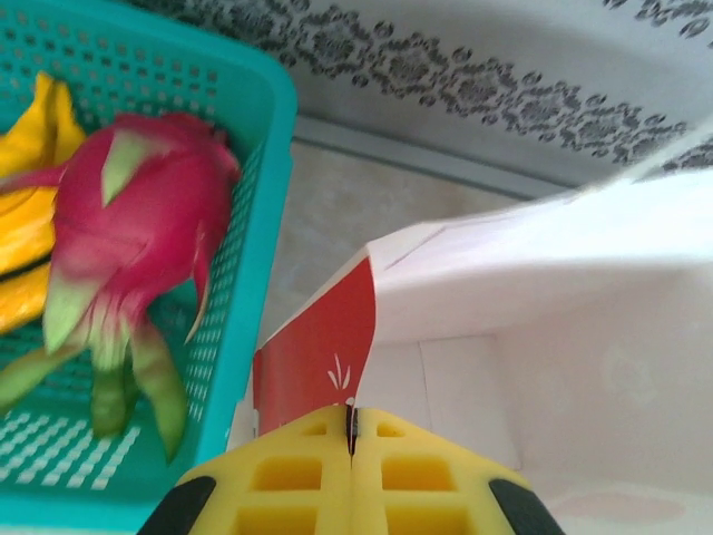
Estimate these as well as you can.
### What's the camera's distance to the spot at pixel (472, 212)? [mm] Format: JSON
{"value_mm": 407}

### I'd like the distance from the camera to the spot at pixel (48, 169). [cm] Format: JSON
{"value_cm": 24.1}

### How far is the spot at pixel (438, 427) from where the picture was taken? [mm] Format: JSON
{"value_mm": 338}

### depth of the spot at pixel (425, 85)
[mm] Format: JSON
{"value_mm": 349}

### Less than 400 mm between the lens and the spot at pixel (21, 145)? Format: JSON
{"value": true}

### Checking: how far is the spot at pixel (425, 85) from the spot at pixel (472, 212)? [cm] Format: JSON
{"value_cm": 12.3}

